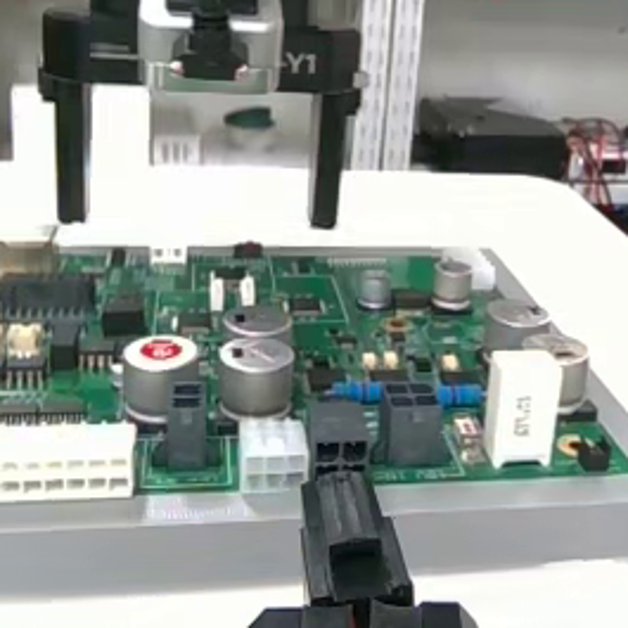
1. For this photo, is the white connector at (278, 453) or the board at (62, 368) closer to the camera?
The white connector is closest.
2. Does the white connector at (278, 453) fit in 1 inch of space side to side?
Yes
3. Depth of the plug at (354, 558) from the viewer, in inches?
The camera is 4.8 inches from the plug at (354, 558).
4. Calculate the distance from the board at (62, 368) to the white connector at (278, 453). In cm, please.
Somewhere around 8.4 centimetres.
